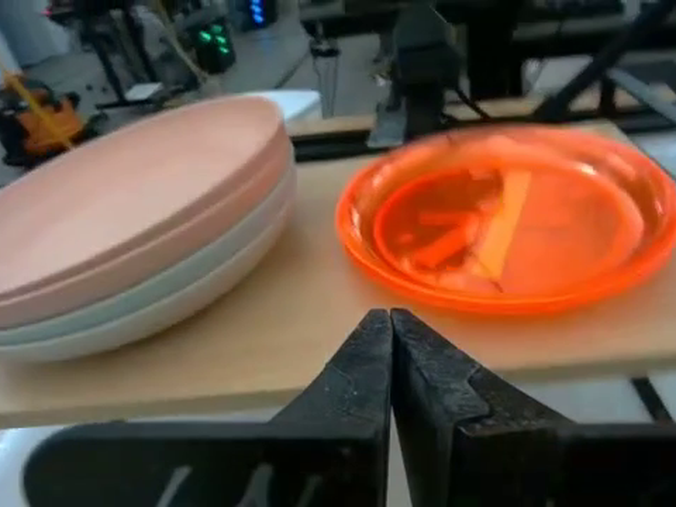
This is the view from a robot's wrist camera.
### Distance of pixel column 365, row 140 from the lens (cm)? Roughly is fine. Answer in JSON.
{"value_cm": 68}

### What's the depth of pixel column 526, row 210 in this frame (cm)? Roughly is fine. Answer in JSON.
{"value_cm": 23}

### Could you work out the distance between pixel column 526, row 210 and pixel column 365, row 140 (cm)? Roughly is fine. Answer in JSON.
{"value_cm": 47}

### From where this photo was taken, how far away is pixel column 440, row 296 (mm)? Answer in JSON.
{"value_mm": 184}

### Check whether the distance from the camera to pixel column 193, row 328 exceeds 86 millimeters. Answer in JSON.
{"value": true}

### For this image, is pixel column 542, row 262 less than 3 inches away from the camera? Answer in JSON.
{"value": false}

